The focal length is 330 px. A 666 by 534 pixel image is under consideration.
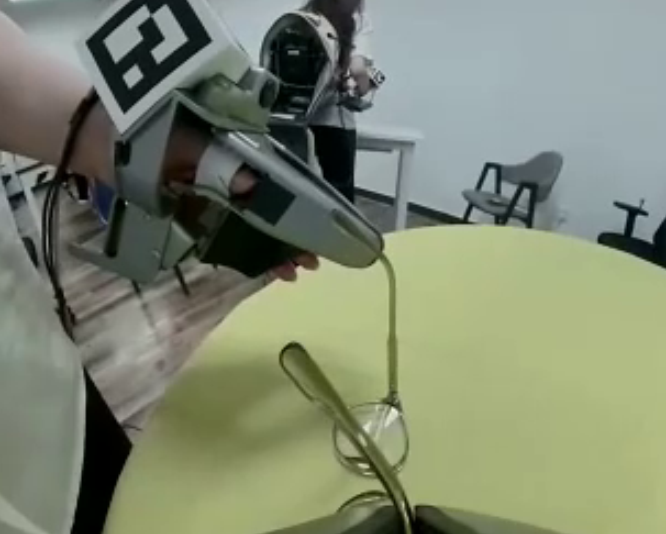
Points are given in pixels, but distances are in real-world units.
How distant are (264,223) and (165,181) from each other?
5.1cm

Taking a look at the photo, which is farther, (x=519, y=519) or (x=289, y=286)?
(x=289, y=286)

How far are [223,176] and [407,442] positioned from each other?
0.645 ft

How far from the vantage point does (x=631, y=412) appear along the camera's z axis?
0.20 meters

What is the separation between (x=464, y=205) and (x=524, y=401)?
2.52 metres

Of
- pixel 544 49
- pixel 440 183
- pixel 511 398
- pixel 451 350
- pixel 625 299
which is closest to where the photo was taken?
pixel 511 398

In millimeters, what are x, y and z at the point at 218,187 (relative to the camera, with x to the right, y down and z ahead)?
(-57, -40, 169)

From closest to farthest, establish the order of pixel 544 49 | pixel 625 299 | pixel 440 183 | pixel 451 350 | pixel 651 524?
pixel 651 524 < pixel 451 350 < pixel 625 299 < pixel 544 49 < pixel 440 183

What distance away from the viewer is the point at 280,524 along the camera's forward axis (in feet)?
0.52

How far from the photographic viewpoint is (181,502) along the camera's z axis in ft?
0.56

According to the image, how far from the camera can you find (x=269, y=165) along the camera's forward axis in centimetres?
16.4

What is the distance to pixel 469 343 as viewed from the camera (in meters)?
0.29

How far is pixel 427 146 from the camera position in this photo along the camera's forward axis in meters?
2.62

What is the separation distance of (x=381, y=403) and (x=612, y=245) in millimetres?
1844

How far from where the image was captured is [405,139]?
5.187ft

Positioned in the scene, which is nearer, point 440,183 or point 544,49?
point 544,49

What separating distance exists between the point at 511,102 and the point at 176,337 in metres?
2.46

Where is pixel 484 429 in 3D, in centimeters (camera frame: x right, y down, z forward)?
(10.9, 11.8, 20.5)

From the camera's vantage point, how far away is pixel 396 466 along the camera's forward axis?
18.6cm

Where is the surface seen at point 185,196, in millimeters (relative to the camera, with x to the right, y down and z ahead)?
(-82, -40, 188)

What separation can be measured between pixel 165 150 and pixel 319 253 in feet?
0.29

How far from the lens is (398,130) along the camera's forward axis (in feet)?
5.42
